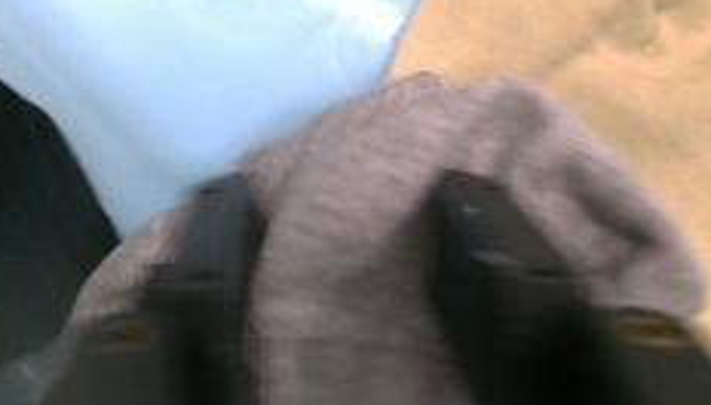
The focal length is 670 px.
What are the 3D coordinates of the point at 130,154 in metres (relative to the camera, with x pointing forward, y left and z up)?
(0.118, 0.041, 0.009)

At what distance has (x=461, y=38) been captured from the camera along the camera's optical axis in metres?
0.118

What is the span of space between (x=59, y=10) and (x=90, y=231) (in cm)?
4.1

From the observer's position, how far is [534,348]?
72mm

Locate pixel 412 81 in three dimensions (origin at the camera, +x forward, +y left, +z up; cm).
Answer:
(10.7, -0.9, 1.9)

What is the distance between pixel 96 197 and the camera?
117mm

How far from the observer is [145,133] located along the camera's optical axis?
118mm

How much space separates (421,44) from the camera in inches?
4.65

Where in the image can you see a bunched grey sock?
(372, 326)

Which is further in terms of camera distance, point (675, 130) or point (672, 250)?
point (675, 130)

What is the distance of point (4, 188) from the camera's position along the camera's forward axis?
0.109m

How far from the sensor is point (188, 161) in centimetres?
11.9

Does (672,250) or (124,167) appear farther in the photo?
(124,167)

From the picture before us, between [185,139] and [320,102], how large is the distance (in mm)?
25

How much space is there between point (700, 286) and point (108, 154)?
0.099m

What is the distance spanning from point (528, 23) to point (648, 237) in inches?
1.68

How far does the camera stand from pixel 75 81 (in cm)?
11.7
